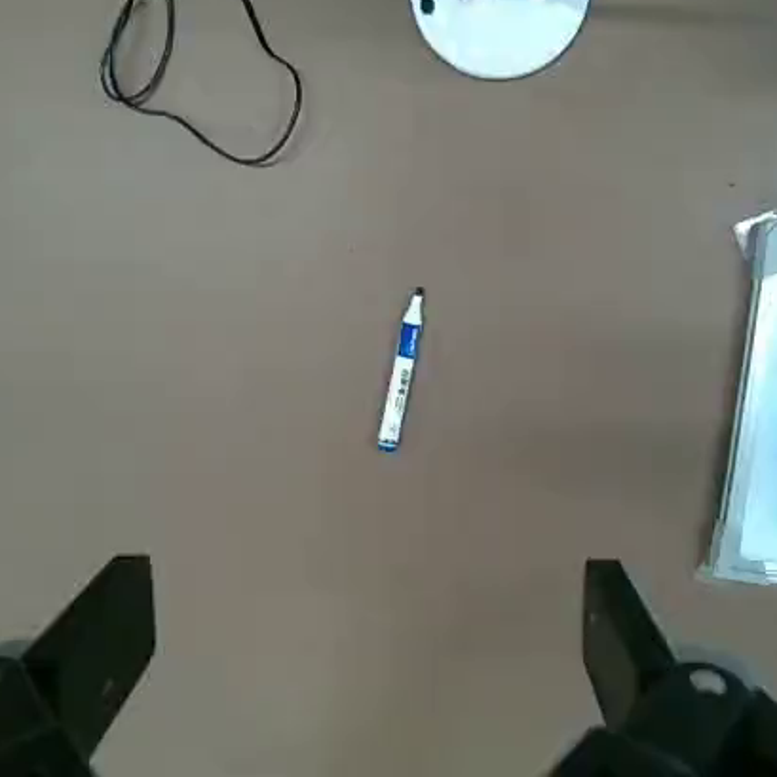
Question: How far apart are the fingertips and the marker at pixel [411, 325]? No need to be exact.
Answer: 45 cm

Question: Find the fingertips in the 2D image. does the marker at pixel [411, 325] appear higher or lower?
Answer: higher

